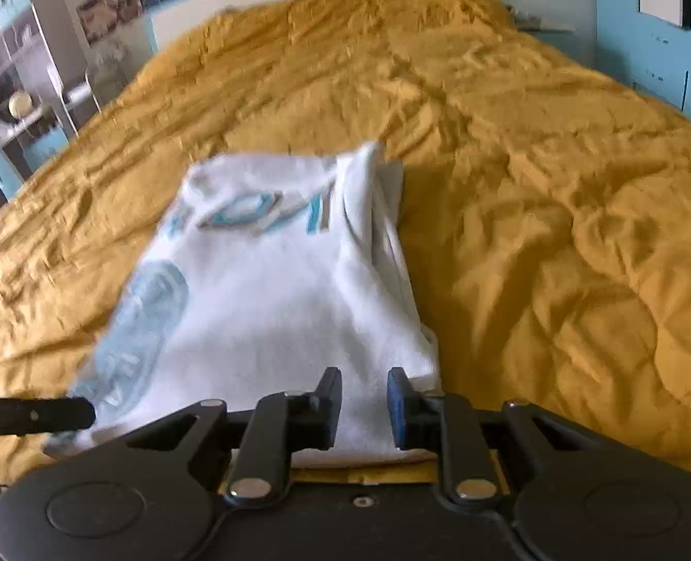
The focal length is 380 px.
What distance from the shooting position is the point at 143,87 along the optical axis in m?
1.182

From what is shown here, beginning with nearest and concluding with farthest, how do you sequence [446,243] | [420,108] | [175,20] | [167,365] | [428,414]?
[428,414] → [167,365] → [446,243] → [420,108] → [175,20]

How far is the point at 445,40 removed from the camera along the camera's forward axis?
0.826m

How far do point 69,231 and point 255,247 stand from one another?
1.408 ft

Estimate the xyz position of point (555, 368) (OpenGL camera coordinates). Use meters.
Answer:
(0.097, -0.041, -0.154)

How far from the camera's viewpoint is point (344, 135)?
460 millimetres

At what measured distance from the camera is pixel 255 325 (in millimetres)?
204

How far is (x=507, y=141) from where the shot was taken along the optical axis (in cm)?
34.6

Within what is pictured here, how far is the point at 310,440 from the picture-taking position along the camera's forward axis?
0.283 ft

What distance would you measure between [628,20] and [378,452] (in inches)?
80.69

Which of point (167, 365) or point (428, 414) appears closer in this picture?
point (428, 414)

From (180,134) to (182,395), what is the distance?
2.056 ft

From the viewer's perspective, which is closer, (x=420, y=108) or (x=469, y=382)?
(x=469, y=382)

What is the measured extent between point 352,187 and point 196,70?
1287 mm

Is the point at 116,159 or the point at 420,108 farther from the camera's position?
the point at 116,159

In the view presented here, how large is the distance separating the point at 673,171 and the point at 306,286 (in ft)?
1.171

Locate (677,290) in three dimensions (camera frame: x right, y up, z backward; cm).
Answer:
(18.5, -0.4, -15.2)

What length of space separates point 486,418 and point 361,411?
2.58 inches

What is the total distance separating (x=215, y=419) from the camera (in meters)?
0.078

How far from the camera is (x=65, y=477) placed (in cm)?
4.8

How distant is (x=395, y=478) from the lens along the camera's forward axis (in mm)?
130

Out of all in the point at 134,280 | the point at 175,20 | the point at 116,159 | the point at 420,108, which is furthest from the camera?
the point at 175,20

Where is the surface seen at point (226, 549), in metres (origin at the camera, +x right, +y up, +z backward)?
(-0.017, -0.038, -0.042)
